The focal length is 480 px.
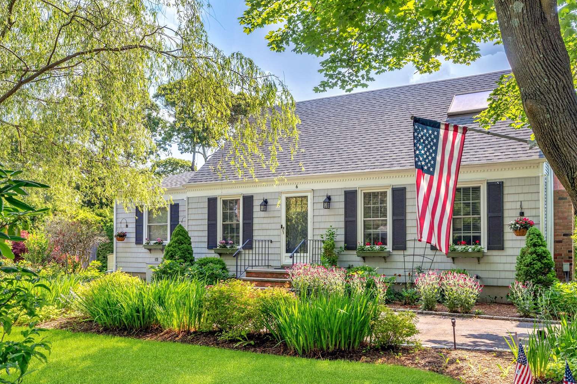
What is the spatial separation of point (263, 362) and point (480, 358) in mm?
2391

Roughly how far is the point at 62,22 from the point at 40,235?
9.25 meters

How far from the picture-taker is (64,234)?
14826mm

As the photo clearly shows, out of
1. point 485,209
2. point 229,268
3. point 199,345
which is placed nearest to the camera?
point 199,345

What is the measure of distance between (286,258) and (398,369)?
8.58 meters

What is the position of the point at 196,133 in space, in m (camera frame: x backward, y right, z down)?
(-8.12, -1.55, -0.99)

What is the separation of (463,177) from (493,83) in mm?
3597

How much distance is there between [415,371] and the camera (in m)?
4.71

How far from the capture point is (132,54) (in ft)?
23.8

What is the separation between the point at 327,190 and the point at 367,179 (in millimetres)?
1183

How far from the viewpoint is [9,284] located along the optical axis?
2.41 metres

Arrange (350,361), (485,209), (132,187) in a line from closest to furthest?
(350,361) → (132,187) → (485,209)

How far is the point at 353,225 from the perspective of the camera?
12.2m

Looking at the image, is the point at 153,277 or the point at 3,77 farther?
the point at 153,277

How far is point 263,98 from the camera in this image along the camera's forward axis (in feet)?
23.9

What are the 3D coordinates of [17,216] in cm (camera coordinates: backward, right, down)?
(-216, -120, 11)

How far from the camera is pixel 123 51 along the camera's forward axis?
7.16 metres

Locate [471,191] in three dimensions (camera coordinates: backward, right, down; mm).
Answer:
(-11045, 4302, -17)

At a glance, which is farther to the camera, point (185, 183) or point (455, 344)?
point (185, 183)

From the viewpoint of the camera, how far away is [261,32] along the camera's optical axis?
6972 mm

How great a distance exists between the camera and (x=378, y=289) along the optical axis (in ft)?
21.1

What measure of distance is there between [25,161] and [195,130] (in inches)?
127
